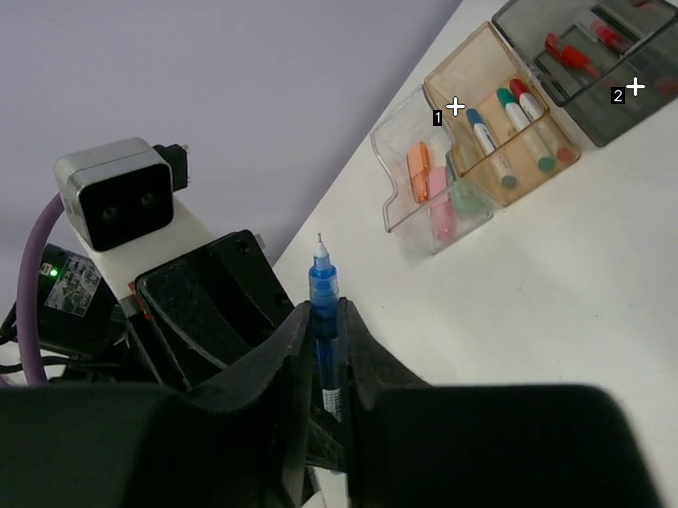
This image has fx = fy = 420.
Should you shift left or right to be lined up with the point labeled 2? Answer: Right
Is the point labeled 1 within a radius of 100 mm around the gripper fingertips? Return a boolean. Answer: False
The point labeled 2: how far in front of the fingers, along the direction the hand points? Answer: 186 mm
